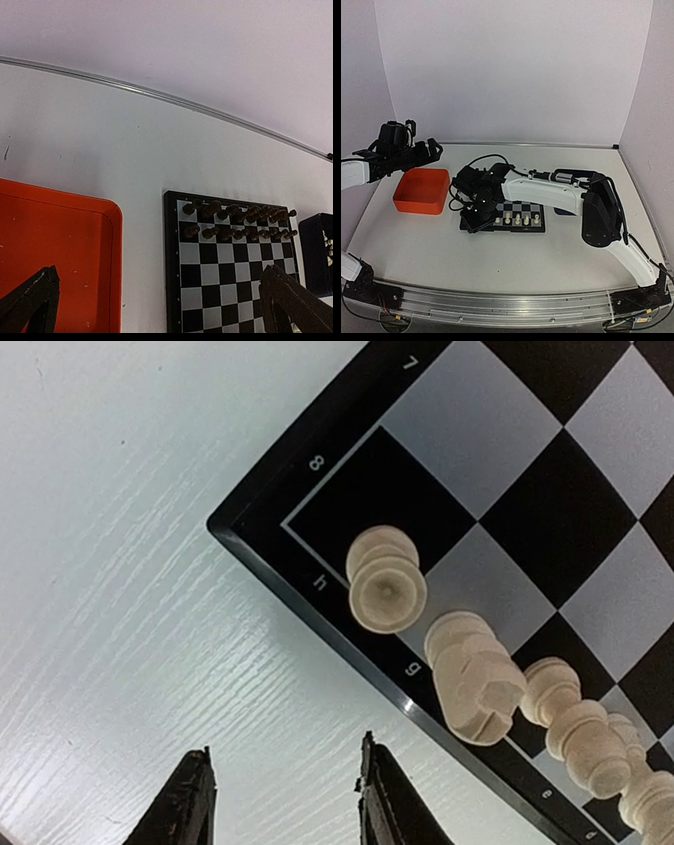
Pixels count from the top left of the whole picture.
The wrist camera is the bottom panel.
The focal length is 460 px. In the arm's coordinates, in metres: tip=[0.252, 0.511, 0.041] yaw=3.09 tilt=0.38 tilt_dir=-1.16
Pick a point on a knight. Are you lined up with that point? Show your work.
Knight: pixel (475, 676)
Spot straight below the gripper: (306, 696)
Offset right in the picture ~ 0.036 m
Offset up in the picture ~ 0.029 m
Picture right, in the arm's axes = (cos(yaw), sin(yaw)) = (cos(3.09), sin(3.09)) = (-0.999, 0.052)
Picture up, in the arm's axes = (-sin(yaw), cos(yaw)) = (-0.052, -0.999)
Move = offset right * picture right + offset up * picture up = 0.036 * (-0.999, 0.052) + 0.029 * (-0.052, -0.999) = (-0.037, -0.027) m
Target = tip + move = (0.252, 0.511) + (-0.037, -0.027) = (0.215, 0.484) m
Distance to move = sqrt((-0.037)**2 + (-0.027)**2) = 0.046 m
Lined up (within 0.02 m)? 0.046 >= 0.02, so no
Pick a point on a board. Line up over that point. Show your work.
Board: pixel (566, 469)
Spot straight below the gripper: (306, 696)
Offset right in the picture ~ 0.065 m
Offset up in the picture ~ 0.065 m
Picture right, in the arm's axes = (cos(yaw), sin(yaw)) = (cos(3.09), sin(3.09)) = (-0.999, 0.052)
Picture up, in the arm's axes = (-sin(yaw), cos(yaw)) = (-0.052, -0.999)
Move = offset right * picture right + offset up * picture up = 0.065 * (-0.999, 0.052) + 0.065 * (-0.052, -0.999) = (-0.068, -0.062) m
Target = tip + move = (0.252, 0.511) + (-0.068, -0.062) = (0.184, 0.449) m
Distance to move = sqrt((-0.068)**2 + (-0.062)**2) = 0.092 m
Lined up to begin with (within 0.02 m)? 0.092 >= 0.02, so no
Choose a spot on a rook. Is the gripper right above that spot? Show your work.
Rook: pixel (387, 579)
Spot straight below the gripper: (306, 696)
Offset right in the picture ~ 0.020 m
Offset up in the picture ~ 0.046 m
Picture right, in the arm's axes = (cos(yaw), sin(yaw)) = (cos(3.09), sin(3.09)) = (-0.999, 0.052)
Picture up, in the arm's axes = (-sin(yaw), cos(yaw)) = (-0.052, -0.999)
Move = offset right * picture right + offset up * picture up = 0.020 * (-0.999, 0.052) + 0.046 * (-0.052, -0.999) = (-0.022, -0.045) m
Target = tip + move = (0.252, 0.511) + (-0.022, -0.045) = (0.230, 0.466) m
Distance to move = sqrt((-0.022)**2 + (-0.045)**2) = 0.050 m
Lined up (within 0.02 m)? 0.050 >= 0.02, so no
